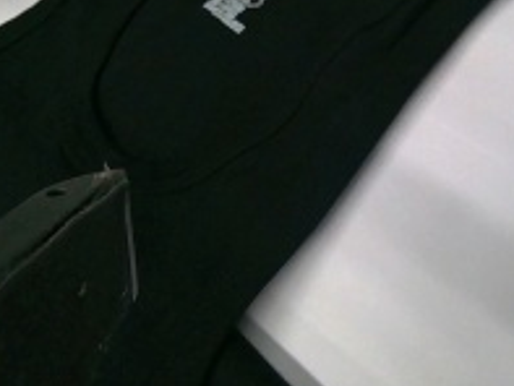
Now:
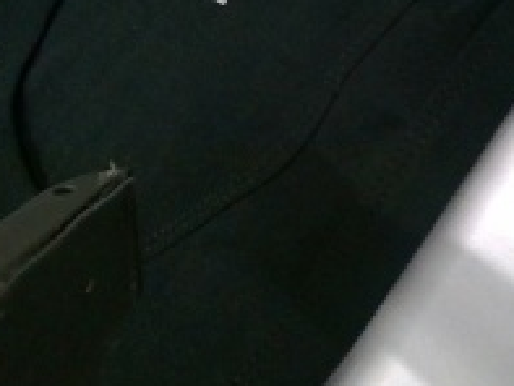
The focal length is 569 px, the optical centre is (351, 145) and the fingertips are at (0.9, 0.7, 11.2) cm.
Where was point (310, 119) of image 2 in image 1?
[295, 101]
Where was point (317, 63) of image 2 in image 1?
[299, 69]
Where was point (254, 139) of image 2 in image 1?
[259, 114]
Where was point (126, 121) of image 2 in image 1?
[172, 107]
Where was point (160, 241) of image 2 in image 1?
[200, 174]
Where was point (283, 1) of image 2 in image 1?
[277, 32]
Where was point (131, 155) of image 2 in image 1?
[177, 126]
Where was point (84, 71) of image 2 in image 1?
[142, 75]
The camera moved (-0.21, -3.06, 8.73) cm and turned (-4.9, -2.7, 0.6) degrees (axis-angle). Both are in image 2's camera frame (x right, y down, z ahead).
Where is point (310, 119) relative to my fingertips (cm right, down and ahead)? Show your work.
Same point in image 1: (295, 101)
Lens distortion: small
Without the rotation = (295, 101) rotated by (4.9, 2.7, -0.6) degrees = (321, 52)
Shift in y = 52 - 119 = -67 px
Pixels from centre = 52 - 145 = -93 px
Depth = (focal length * move down - pixels from centre * move ahead) / shift = (569 * (-3.06) - (-93) * 8.73) / (-67) = (-1741.14 - (-811.89)) / (-67) = -929.25 / (-67) = 13.9 cm
Right of the camera = (x - centre x) * depth / focal length = (310 - 351) * 13.9 / 569 = -1.0 cm
Down from the camera = (y - centre y) * depth / focal length = (119 - 145) * 13.9 / 569 = -0.6 cm
Offset = (right, down, depth) - fingertips = (-1.0, -0.6, 13.9) - (0.9, 0.7, 11.2) = (-1.9, -1.3, 2.7) cm
Between the fingers? no
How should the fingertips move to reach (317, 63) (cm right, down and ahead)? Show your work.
Same point in image 1: (299, 69)
Lens distortion: small
Without the rotation = (299, 69) rotated by (4.9, 2.7, -0.6) degrees = (324, 20)
Shift in y = 20 - 63 = -43 px
Pixels from centre = 20 - 145 = -125 px
Depth = (focal length * move down - pixels from centre * move ahead) / shift = (569 * (-3.06) - (-125) * 8.73) / (-43) = (-1741.14 - (-1091.25)) / (-43) = -649.89 / (-43) = 15.1 cm
Right of the camera = (x - centre x) * depth / focal length = (317 - 351) * 15.1 / 569 = -0.9 cm
Down from the camera = (y - centre y) * depth / focal length = (63 - 145) * 15.1 / 569 = -2.2 cm
Offset = (right, down, depth) - fingertips = (-0.9, -2.2, 15.1) - (0.9, 0.7, 11.2) = (-1.8, -2.9, 3.9) cm
Between the fingers? no
